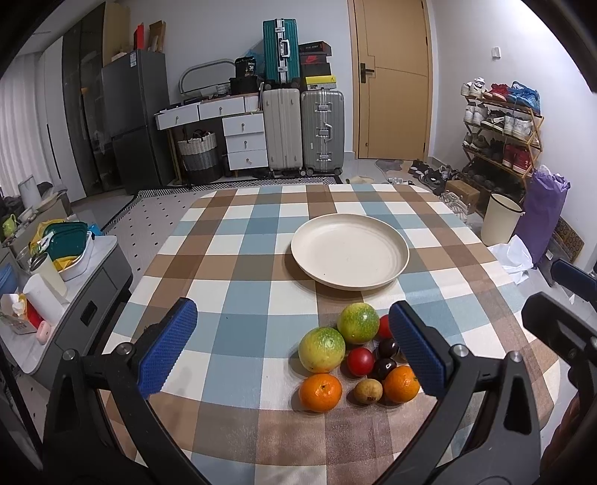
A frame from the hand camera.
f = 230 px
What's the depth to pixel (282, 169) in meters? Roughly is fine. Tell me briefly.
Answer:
From where the picture was taken, pixel (282, 169) is about 2.0 metres away.
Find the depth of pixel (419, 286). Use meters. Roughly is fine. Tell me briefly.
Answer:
The depth of pixel (419, 286) is 0.3 metres.
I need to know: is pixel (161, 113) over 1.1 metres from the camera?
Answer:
Yes
